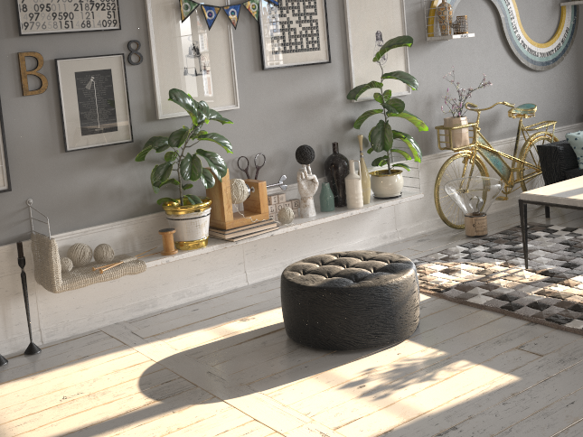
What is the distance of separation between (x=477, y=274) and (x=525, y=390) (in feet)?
5.33

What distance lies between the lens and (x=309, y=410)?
3.48m

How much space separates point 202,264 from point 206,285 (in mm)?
140

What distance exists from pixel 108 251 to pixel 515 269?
2.48 metres

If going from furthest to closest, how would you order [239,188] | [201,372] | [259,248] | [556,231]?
1. [556,231]
2. [259,248]
3. [239,188]
4. [201,372]

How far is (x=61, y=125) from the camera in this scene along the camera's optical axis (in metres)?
4.48

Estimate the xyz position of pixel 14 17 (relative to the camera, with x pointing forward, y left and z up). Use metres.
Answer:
(4.24, 1.51, 1.09)

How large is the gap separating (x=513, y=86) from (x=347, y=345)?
3.65 m

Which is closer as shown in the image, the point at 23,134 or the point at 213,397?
the point at 213,397

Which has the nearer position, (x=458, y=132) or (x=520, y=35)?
(x=458, y=132)

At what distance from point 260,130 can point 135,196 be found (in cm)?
98

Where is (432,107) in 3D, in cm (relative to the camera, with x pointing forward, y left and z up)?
(623, -111, 87)

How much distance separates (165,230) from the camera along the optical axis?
4.69 metres

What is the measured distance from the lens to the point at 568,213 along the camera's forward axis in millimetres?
6489

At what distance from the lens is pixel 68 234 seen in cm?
457

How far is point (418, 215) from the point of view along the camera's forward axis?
6262 millimetres

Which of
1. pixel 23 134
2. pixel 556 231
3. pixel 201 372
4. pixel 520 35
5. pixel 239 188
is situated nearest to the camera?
pixel 201 372

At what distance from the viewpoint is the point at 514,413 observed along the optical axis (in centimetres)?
330

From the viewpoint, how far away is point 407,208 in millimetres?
6178

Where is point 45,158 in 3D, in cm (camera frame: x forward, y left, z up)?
(445, 137, 34)

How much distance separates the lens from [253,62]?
5.19 metres

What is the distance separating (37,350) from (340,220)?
2299 millimetres

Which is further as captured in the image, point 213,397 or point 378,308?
point 378,308
